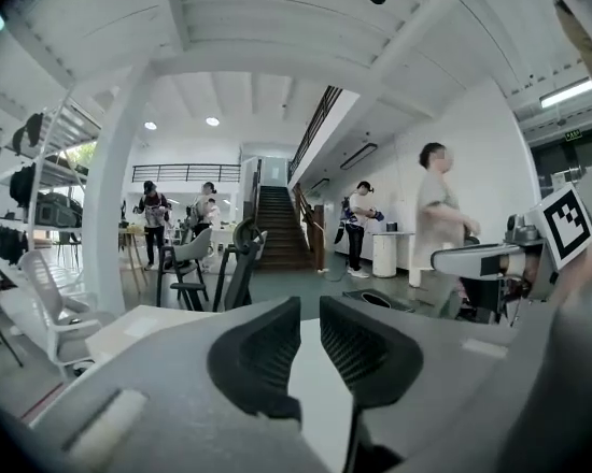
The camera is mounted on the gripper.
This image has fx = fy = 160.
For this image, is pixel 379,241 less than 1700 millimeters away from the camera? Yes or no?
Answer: No
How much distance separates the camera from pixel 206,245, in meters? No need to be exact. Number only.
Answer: 1.33
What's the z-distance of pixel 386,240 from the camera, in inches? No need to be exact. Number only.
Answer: 93
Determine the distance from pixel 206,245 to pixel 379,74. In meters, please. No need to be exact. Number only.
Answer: 2.43
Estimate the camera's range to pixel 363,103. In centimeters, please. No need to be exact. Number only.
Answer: 149
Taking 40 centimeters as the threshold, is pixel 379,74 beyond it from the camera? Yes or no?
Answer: Yes
